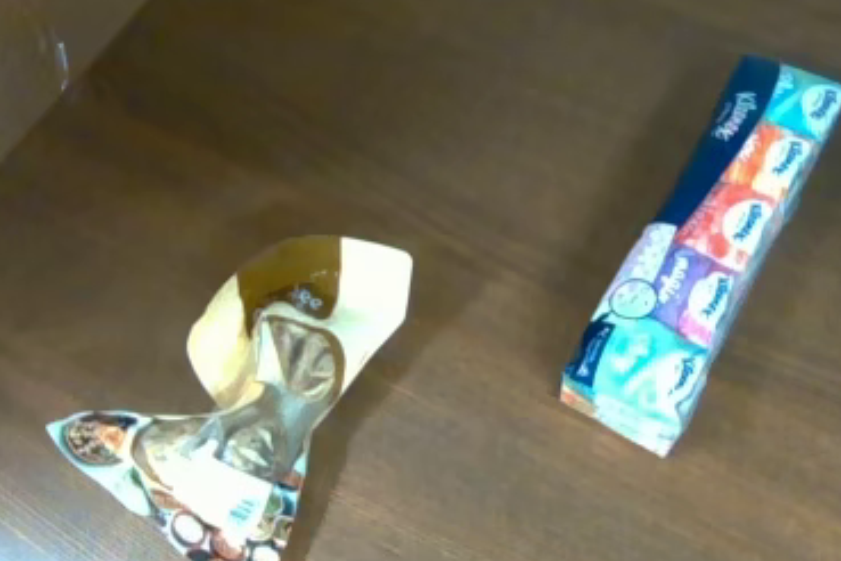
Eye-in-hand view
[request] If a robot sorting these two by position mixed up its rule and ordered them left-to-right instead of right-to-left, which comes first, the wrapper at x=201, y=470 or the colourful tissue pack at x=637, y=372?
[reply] the wrapper
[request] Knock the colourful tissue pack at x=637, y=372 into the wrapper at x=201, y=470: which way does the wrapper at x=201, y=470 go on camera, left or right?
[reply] left
